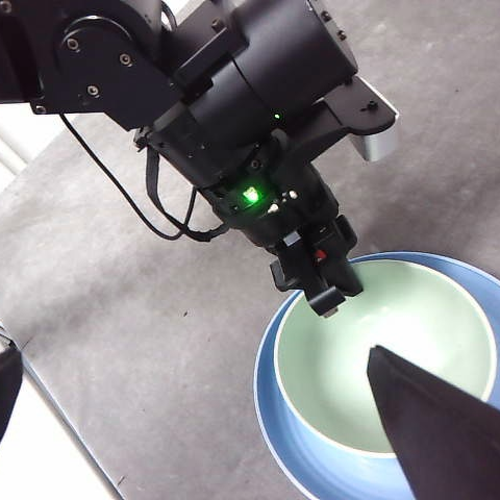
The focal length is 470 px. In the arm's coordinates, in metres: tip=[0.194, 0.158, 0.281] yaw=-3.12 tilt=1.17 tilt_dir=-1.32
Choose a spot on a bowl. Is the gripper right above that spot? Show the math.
Bowl: at (411, 311)
Spot straight below the gripper: below the picture
Offset right in the picture ≈ 0.058 m
Offset up in the picture ≈ 0.147 m
Picture right, in the arm's axes = (cos(yaw), sin(yaw)) = (cos(-3.12), sin(-3.12)) = (-1.000, -0.022)
Picture up, in the arm's axes = (-sin(yaw), cos(yaw)) = (0.022, -1.000)
Move = offset right · picture right + offset up · picture up = 0.058 · (-1.000, -0.022) + 0.147 · (0.022, -1.000) = (-0.055, -0.148) m
Target = tip + move = (0.194, 0.158) + (-0.055, -0.148) = (0.139, 0.010) m
Distance to move = √((-0.055)² + (-0.148)²) = 0.158 m
Lined up (within 0.02 m)? 0.158 ≥ 0.02, so no
